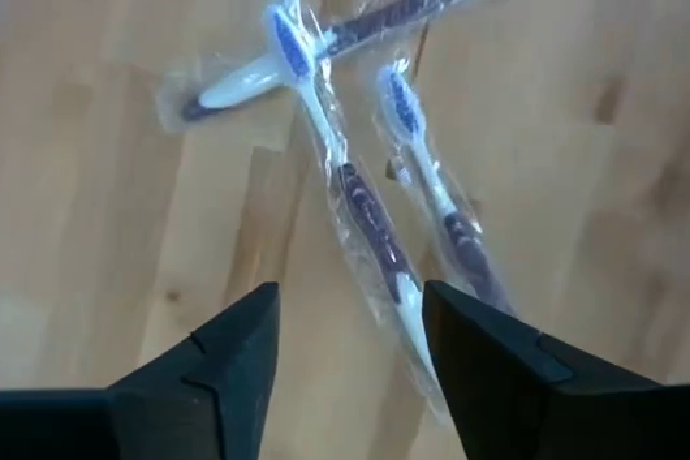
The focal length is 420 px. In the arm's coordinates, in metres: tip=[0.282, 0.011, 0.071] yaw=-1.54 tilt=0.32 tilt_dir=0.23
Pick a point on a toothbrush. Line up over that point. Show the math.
Toothbrush: at (402, 111)
Where the gripper would land: (355, 264)
Offset right in the picture ≈ 0.018 m
Offset up in the picture ≈ 0.064 m
Picture right, in the arm's axes = (cos(yaw), sin(yaw)) = (cos(-1.54), sin(-1.54)) = (0.031, -1.000)
Picture up, in the arm's axes = (-sin(yaw), cos(yaw)) = (1.000, 0.031)
Move = offset right × picture right + offset up × picture up = 0.018 × (0.031, -1.000) + 0.064 × (1.000, 0.031) = (0.065, -0.016) m
Target = tip + move = (0.282, 0.011) + (0.065, -0.016) = (0.347, -0.005) m
Distance to move = √(0.065² + (-0.016)²) = 0.067 m
Lined up before the move (within 0.02 m)? 0.067 ≥ 0.02, so no
